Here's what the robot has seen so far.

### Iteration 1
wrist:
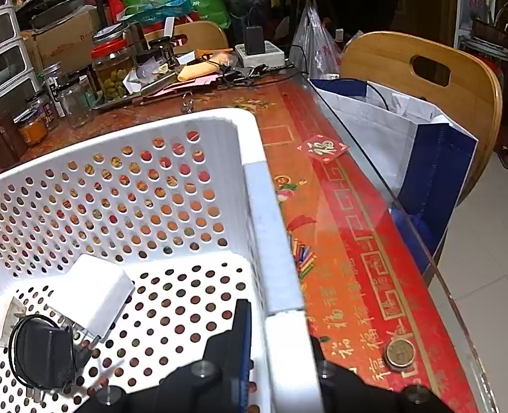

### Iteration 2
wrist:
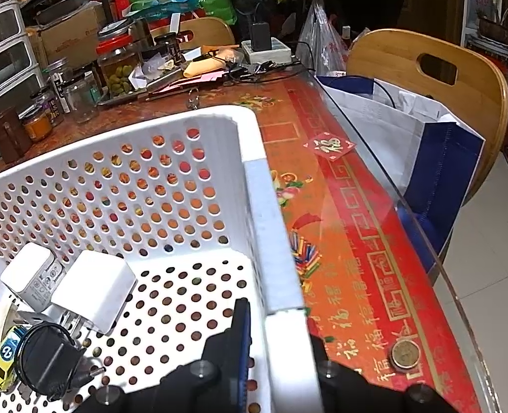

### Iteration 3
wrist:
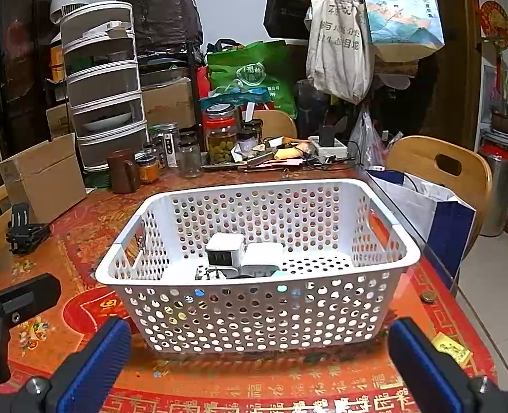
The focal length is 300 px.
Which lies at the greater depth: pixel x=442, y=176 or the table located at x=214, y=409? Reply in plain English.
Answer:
In terms of distance to the camera, between pixel x=442, y=176 and the table located at x=214, y=409 the larger belongs to pixel x=442, y=176.
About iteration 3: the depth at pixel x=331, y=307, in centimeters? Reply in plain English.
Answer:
From where the picture was taken, pixel x=331, y=307 is about 26.1 cm away.
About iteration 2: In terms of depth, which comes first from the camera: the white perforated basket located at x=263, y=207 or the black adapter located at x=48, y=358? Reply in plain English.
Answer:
Comparing the white perforated basket located at x=263, y=207 and the black adapter located at x=48, y=358, the smaller distance from the camera belongs to the white perforated basket.
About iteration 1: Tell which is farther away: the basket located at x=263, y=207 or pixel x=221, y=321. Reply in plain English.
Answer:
Seen from the camera, of the basket located at x=263, y=207 and pixel x=221, y=321 the further one is pixel x=221, y=321.
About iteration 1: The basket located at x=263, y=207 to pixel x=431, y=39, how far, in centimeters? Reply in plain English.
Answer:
The actual distance between the basket located at x=263, y=207 and pixel x=431, y=39 is close to 217.1 cm.
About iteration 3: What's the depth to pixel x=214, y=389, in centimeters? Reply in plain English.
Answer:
Along the camera's viewing axis, pixel x=214, y=389 is 27.5 cm out.
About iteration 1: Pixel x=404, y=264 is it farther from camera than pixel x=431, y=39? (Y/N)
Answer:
N
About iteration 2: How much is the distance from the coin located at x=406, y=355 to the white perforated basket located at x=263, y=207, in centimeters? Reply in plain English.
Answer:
Between the coin located at x=406, y=355 and the white perforated basket located at x=263, y=207, the distance is 15.1 cm.
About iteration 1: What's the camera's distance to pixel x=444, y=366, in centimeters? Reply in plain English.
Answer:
The z-distance from the camera to pixel x=444, y=366 is 15.7 cm.
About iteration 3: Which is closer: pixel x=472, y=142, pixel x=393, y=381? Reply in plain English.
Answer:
Between pixel x=472, y=142 and pixel x=393, y=381, the one more in the foreground is pixel x=393, y=381.
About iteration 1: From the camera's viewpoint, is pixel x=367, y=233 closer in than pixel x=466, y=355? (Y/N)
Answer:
N
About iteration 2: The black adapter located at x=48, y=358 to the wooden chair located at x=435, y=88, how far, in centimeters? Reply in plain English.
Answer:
The black adapter located at x=48, y=358 and the wooden chair located at x=435, y=88 are 67.8 cm apart.
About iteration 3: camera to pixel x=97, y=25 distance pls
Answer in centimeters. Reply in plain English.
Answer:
From where the picture was taken, pixel x=97, y=25 is about 70.6 cm away.
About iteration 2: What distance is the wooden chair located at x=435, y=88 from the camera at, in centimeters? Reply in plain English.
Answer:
From where the picture was taken, the wooden chair located at x=435, y=88 is about 48.1 cm away.
